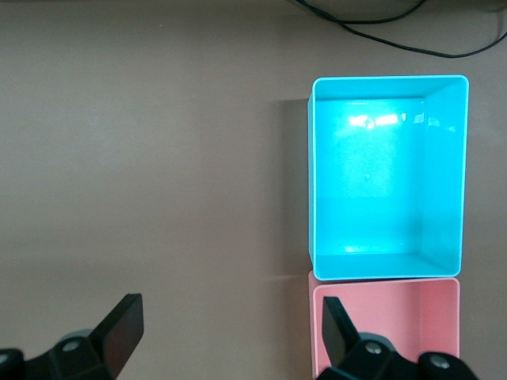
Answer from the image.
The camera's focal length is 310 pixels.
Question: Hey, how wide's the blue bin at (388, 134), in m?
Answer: Approximately 0.242 m

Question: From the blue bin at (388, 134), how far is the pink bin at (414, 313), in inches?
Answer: Approximately 13.9 in

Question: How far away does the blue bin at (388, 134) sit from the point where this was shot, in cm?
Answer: Approximately 57.4 cm

